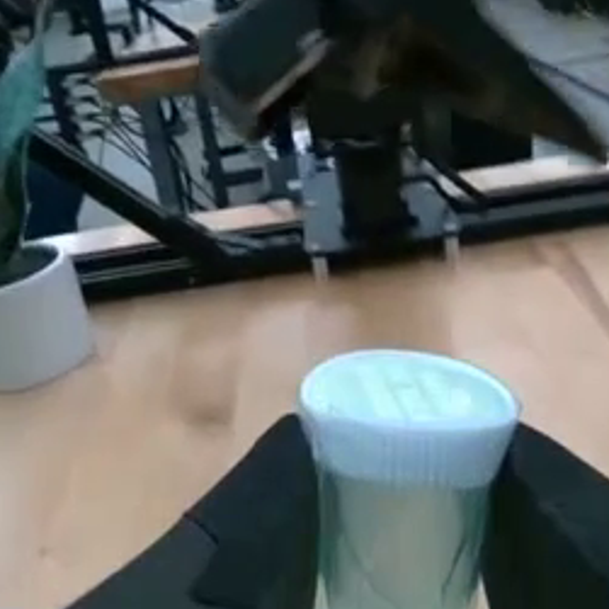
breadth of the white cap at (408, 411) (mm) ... 24
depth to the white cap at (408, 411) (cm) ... 9
